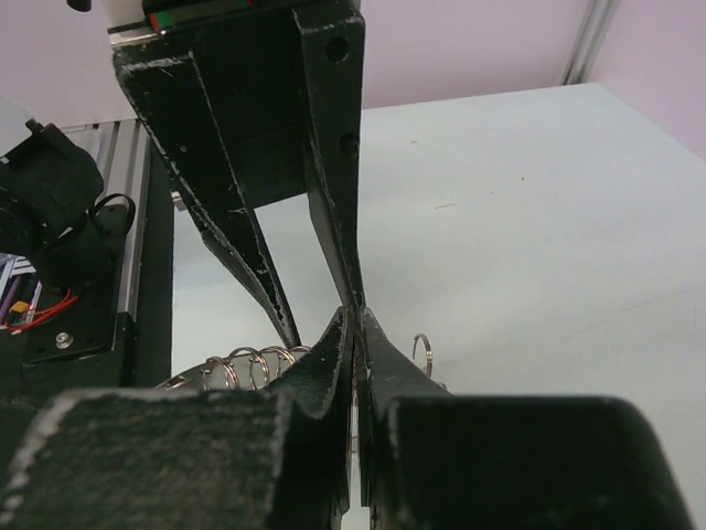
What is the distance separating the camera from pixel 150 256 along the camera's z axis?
18.32 inches

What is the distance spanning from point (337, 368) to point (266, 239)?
39.8 centimetres

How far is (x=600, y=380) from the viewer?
0.37 meters

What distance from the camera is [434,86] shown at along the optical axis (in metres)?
0.72

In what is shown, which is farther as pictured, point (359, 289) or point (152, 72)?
point (359, 289)

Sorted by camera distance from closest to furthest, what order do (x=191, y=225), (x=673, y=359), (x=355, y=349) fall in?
(x=355, y=349), (x=673, y=359), (x=191, y=225)

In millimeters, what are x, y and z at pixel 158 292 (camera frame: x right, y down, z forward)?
(-201, 24, 433)

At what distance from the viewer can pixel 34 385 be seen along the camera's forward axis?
35.3 cm

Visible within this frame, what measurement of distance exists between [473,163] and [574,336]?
0.889 ft

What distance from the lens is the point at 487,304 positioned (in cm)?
42.0

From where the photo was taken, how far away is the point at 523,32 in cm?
69.3

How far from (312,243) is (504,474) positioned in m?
0.45

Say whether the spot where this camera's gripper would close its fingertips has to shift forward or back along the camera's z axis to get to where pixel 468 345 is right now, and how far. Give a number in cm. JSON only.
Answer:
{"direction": "forward", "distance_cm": 23.9}

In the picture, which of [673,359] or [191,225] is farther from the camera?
[191,225]

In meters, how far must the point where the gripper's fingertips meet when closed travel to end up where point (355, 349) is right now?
0.04

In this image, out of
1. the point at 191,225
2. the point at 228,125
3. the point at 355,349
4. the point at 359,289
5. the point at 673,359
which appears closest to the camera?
the point at 355,349

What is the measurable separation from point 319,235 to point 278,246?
0.27 m

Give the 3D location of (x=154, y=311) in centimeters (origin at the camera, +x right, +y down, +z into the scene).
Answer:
(-19.7, 4.2, 41.6)

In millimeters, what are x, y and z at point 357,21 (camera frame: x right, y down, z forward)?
(0, -75, 131)

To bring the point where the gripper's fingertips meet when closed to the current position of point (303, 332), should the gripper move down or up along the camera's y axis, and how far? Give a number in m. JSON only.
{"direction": "down", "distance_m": 0.042}

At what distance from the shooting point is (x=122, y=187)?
53.3 centimetres

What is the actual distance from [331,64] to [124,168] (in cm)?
52.0

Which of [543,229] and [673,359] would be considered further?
[543,229]

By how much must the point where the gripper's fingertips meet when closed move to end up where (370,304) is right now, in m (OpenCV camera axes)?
(0.013, 0.018, 0.268)

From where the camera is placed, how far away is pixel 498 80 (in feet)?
2.44

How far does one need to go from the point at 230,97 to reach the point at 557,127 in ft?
2.03

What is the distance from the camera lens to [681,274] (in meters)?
0.45
